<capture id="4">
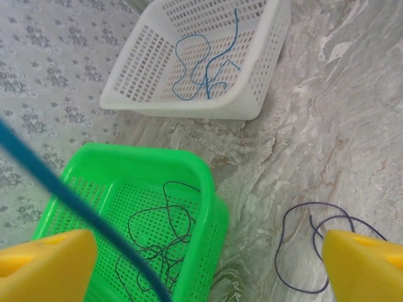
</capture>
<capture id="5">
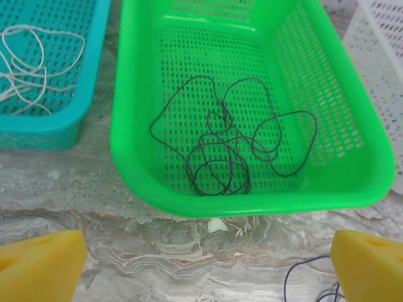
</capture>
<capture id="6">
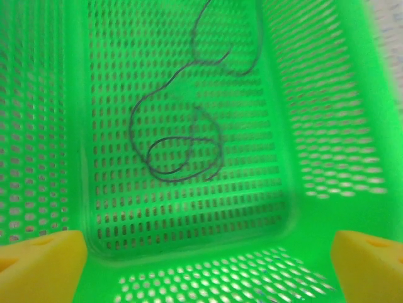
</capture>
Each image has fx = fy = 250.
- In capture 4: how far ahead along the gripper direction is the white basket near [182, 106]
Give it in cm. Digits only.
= 23.4
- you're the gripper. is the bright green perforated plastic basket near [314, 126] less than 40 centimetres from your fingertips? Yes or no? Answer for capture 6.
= Yes.
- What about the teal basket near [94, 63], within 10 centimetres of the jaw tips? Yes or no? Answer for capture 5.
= No.
